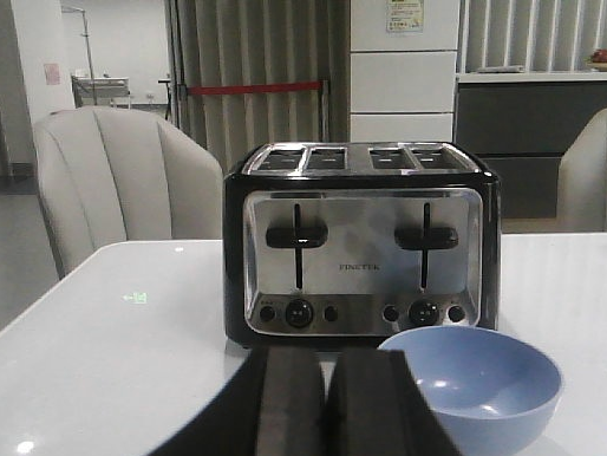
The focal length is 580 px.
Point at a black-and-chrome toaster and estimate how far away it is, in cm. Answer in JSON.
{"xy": [360, 259], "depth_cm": 52.7}
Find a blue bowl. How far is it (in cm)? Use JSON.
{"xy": [472, 388], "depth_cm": 47.4}
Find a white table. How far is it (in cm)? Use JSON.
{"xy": [116, 367], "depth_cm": 54.5}
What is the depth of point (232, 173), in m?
0.535
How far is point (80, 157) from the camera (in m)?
1.428
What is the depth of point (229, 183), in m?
0.523
